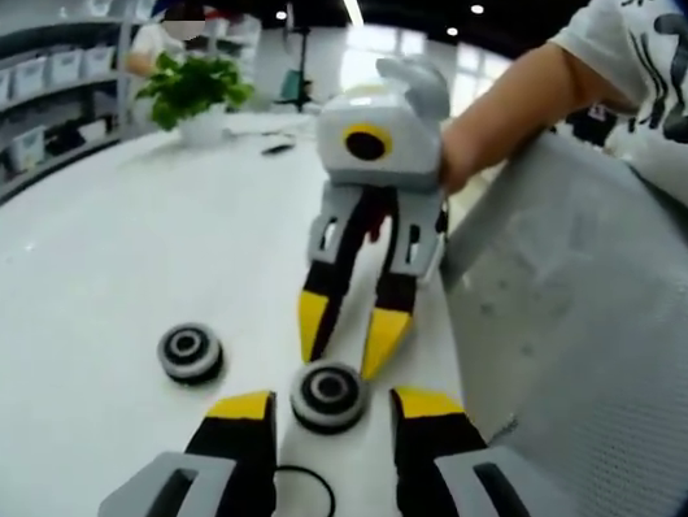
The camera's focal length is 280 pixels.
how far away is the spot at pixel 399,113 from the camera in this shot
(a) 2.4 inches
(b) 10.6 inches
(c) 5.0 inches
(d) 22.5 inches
c
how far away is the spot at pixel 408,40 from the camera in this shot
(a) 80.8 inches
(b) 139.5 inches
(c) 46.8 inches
b
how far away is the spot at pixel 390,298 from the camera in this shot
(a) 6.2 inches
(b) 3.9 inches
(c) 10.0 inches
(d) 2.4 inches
a
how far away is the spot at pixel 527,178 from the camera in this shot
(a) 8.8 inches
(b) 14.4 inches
a
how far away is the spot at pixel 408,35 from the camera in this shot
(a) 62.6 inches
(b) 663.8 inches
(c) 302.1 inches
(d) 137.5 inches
d
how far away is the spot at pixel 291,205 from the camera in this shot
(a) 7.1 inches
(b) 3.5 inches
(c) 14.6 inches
c
